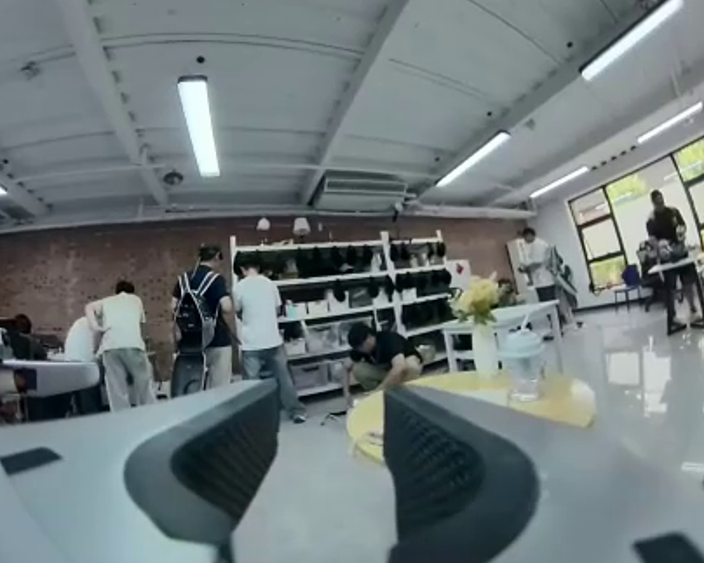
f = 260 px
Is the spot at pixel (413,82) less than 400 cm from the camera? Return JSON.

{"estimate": true}

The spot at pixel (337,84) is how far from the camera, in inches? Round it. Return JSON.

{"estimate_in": 75}

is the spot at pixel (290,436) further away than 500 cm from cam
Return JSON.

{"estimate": false}

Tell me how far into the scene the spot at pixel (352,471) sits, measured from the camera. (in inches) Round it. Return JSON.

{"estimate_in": 62}

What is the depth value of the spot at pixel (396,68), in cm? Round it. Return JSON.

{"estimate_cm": 181}

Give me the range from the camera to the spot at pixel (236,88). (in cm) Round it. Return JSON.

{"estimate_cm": 170}

